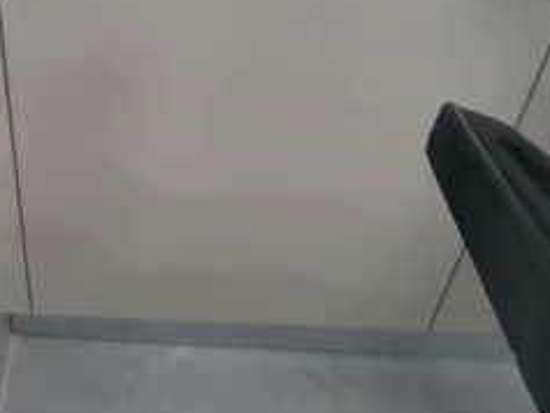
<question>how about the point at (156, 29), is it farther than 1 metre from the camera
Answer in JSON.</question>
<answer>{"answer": false}</answer>
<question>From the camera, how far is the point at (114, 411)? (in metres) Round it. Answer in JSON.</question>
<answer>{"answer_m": 0.78}</answer>
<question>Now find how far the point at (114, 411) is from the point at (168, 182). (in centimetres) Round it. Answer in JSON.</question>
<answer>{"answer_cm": 26}</answer>
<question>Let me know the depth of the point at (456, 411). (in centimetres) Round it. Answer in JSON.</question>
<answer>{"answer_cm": 91}</answer>
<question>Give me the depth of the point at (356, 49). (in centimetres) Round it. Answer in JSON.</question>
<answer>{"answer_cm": 64}</answer>
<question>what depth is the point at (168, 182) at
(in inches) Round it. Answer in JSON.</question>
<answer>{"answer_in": 28}</answer>
